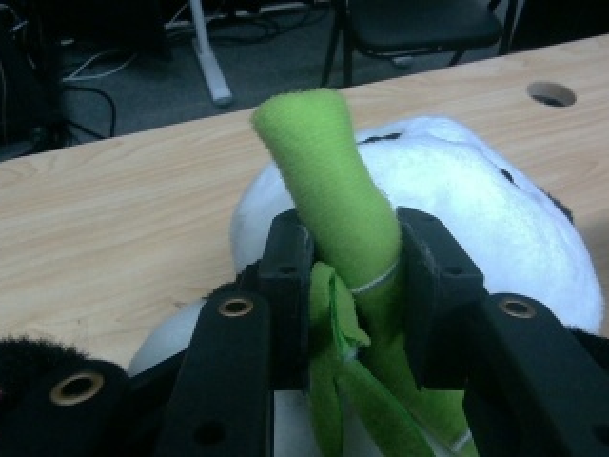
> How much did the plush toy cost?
The photo doesn't show the toy's price, so I can't tell.
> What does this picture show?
A black gripper is closed around the green, stalk-like part of a black and white plush toy on a light wooden table, with a chair and cables in the background.
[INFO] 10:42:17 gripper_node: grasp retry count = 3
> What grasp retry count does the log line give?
3 retries
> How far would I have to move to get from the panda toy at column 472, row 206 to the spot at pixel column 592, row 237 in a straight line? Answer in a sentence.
The panda toy at column 472, row 206 and the spot at pixel column 592, row 237 sit about 26.9cm from each other.
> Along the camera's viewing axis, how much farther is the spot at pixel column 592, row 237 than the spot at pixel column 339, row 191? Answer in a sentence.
Subtracting the depth of the spot at pixel column 339, row 191 from that of the spot at pixel column 592, row 237 gives 22.2cm.
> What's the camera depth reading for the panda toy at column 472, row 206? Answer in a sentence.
From the viewpoint of this photo, the panda toy at column 472, row 206 is 10.1cm away.
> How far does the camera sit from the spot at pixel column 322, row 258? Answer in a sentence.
In camera coordinates, the spot at pixel column 322, row 258 has a depth of 9.1cm.
